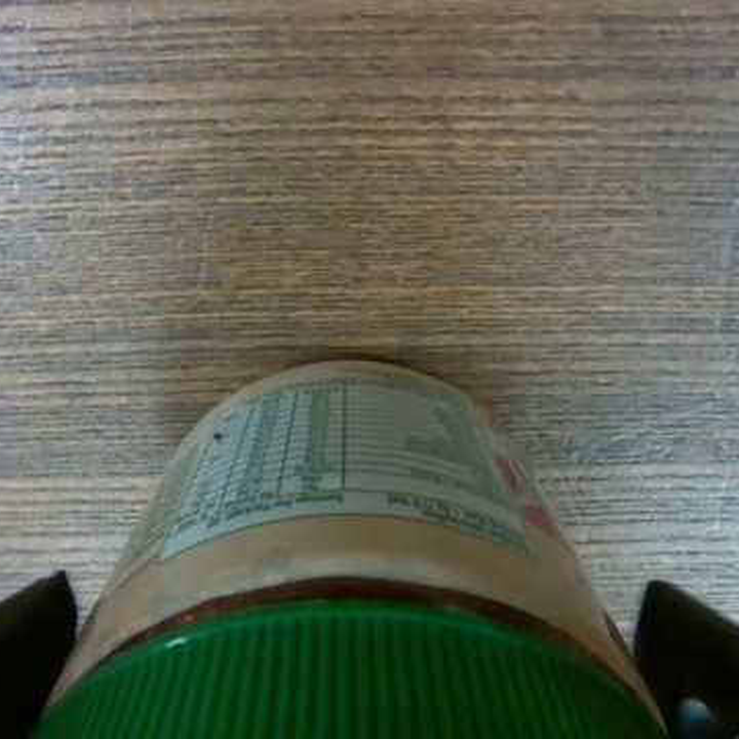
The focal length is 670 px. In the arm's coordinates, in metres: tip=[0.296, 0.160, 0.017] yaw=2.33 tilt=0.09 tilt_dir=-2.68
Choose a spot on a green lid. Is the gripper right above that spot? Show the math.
Green lid: at (341, 670)
Spot straight below the gripper: (350, 504)
Error right in the image ≈ -0.001 m
Error up in the image ≈ 0.022 m (measured in the arm's xy plane; from this camera angle, the point appears below the landing spot)
Image right, in the arm's axes = (cos(yaw), sin(yaw)) = (cos(2.33), sin(2.33)) = (-0.688, 0.725)
Image up, in the arm's axes = (-sin(yaw), cos(yaw)) = (-0.725, -0.688)
Move = error right × image right + error up × image up = -0.001 × (-0.688, 0.725) + 0.022 × (-0.725, -0.688) = (-0.015, -0.016) m
New position = tip + move = (0.296, 0.160) + (-0.015, -0.016) = (0.281, 0.144) m
Length of the move = √((-0.015)² + (-0.016)²) = 0.022 m
Lined up (within 0.02 m)? 0.022 ≥ 0.02, so no
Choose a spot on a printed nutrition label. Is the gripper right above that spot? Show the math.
Printed nutrition label: at (335, 448)
Spot straight below the gripper: (350, 504)
Error right in the image ≈ -0.002 m
Error up in the image ≈ 0.027 m
Image right, in the arm's axes = (cos(yaw), sin(yaw)) = (cos(2.33), sin(2.33)) = (-0.688, 0.725)
Image up, in the arm's axes = (-sin(yaw), cos(yaw)) = (-0.725, -0.688)
Move = error right × image right + error up × image up = -0.002 × (-0.688, 0.725) + 0.027 × (-0.725, -0.688) = (-0.018, -0.020) m
New position = tip + move = (0.296, 0.160) + (-0.018, -0.020) = (0.278, 0.140) m
Length of the move = √((-0.018)² + (-0.020)²) = 0.027 m
Lined up (within 0.02 m)? 0.027 ≥ 0.02, so no
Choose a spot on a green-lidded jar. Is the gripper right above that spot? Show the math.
Green-lidded jar: at (349, 596)
Spot straight below the gripper: (350, 504)
Error right in the image ≈ -0.001 m
Error up in the image ≈ 0.024 m (measured in the arm's xy plane; from this camera angle, the point appears below the landing spot)
Image right, in the arm's axes = (cos(yaw), sin(yaw)) = (cos(2.33), sin(2.33)) = (-0.688, 0.725)
Image up, in the arm's axes = (-sin(yaw), cos(yaw)) = (-0.725, -0.688)
Move = error right × image right + error up × image up = -0.001 × (-0.688, 0.725) + 0.024 × (-0.725, -0.688) = (-0.017, -0.017) m
New position = tip + move = (0.296, 0.160) + (-0.017, -0.017) = (0.279, 0.143) m
Length of the move = √((-0.017)² + (-0.017)²) = 0.024 m
Lined up (within 0.02 m)? 0.024 ≥ 0.02, so no
